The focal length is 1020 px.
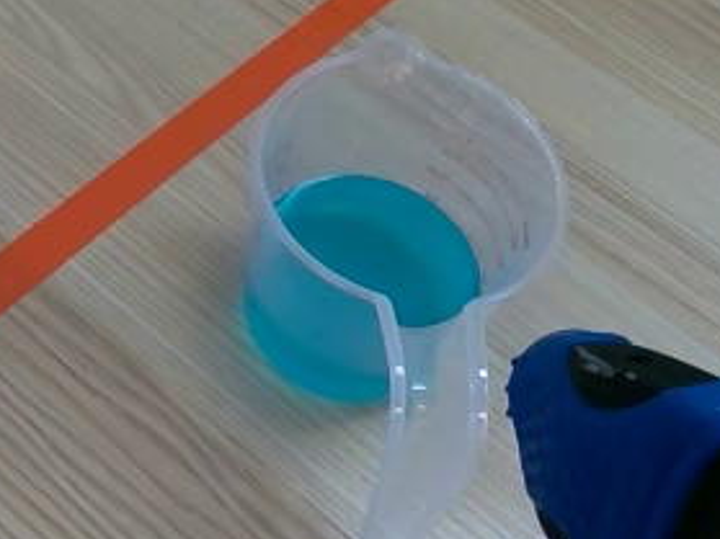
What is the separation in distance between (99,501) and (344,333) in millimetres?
96

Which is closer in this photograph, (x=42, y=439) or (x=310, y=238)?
(x=42, y=439)

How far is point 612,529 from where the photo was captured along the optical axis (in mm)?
100

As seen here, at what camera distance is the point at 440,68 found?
32.7 centimetres

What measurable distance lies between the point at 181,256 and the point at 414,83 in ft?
0.34

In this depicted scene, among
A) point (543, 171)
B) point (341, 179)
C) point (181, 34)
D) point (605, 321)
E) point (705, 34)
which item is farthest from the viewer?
point (705, 34)

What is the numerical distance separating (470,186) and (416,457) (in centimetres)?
11.1

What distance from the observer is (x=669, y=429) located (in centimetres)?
9.3

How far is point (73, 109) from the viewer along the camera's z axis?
396 millimetres

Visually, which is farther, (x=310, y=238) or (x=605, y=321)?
(x=605, y=321)

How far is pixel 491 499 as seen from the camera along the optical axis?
13.65 inches

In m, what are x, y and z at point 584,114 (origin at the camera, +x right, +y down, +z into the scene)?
(0.093, -0.065, 0.454)

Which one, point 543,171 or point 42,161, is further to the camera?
point 42,161

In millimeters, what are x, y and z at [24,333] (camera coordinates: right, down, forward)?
(-116, 22, 338)

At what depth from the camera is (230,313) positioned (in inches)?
14.26

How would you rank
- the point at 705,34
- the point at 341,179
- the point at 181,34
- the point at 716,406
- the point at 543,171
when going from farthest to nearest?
the point at 705,34, the point at 181,34, the point at 341,179, the point at 543,171, the point at 716,406

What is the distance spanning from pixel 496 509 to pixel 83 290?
16.1 centimetres

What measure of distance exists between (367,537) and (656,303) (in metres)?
0.17

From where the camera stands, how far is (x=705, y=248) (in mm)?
428

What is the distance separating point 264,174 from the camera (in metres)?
0.31

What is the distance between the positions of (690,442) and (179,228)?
30.3cm

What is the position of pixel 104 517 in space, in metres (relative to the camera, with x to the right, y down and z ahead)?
(-0.081, 0.079, 0.311)

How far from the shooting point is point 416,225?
364 mm
